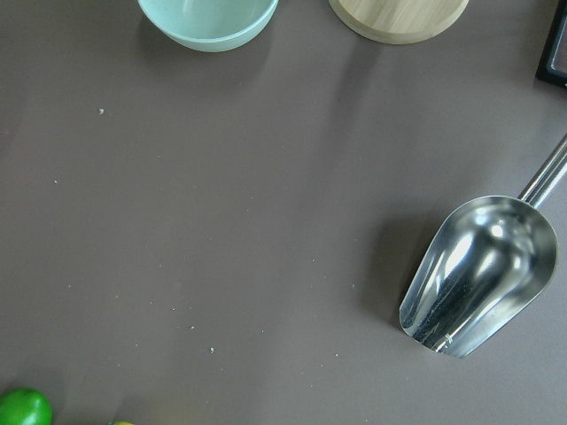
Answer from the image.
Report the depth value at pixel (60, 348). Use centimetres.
The depth is 37.7 centimetres.
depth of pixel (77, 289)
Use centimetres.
It's roughly 38.4 centimetres from the lens.
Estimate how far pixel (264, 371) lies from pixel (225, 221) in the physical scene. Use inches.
It's about 5.6 inches.
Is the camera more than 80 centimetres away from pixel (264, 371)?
No.
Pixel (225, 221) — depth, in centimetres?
38.9 centimetres or so.
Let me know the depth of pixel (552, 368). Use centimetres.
Maybe 36.4 centimetres.
